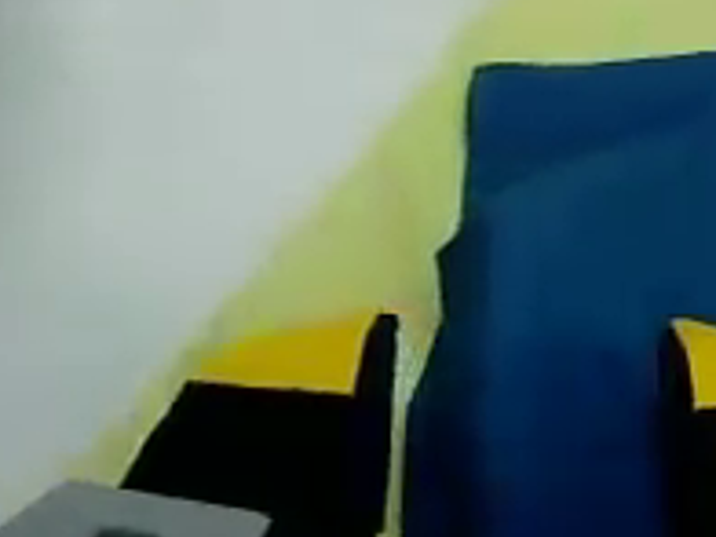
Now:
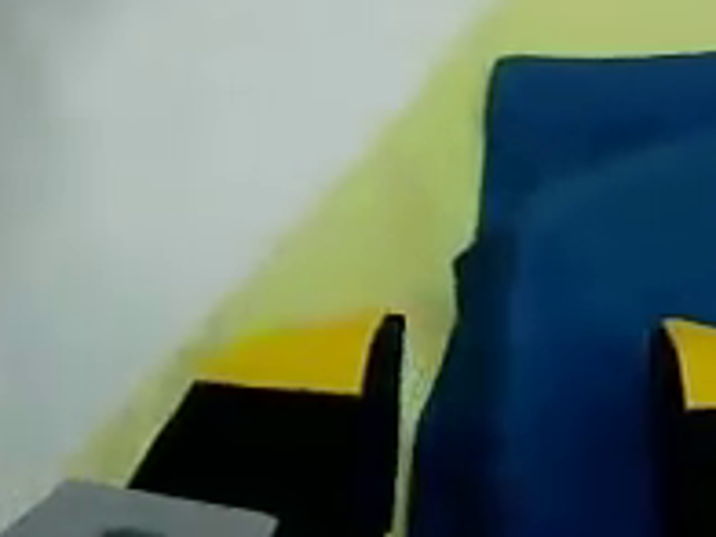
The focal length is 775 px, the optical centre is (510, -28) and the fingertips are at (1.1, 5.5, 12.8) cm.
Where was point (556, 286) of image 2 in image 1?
[540, 285]
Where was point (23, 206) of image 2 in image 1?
[30, 217]
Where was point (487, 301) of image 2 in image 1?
[469, 298]
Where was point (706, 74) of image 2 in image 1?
[676, 76]
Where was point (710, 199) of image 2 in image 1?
[676, 191]
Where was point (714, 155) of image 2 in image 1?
[680, 150]
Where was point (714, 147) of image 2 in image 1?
[683, 146]
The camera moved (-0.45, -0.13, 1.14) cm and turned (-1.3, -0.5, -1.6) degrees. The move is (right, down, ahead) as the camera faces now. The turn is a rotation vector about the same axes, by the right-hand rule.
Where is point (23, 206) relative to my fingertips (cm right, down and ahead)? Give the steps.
Match in image 1: (30, 217)
Lens distortion: too large to triangulate
Depth by eye ≈ 18.0 cm
Right of the camera ≈ -13.7 cm
Down from the camera ≈ 6.6 cm
From the fingertips = (right, down, depth) − fingertips = (-13.7, 6.6, 18.0) − (1.1, 5.5, 12.8) = (-14.8, 1.1, 5.2) cm
Would the fingertips close on that exact spot? no
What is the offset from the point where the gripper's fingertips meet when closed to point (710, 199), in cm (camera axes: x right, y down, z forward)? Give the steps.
Match in image 1: (676, 191)
Lens distortion: too large to triangulate
Depth by eye ≈ 15.0 cm
Right of the camera ≈ 4.1 cm
Down from the camera ≈ 4.6 cm
From the fingertips = (right, down, depth) − fingertips = (4.1, 4.6, 15.0) − (1.1, 5.5, 12.8) = (3.0, -0.9, 2.2) cm
Would the fingertips close on that exact spot? no
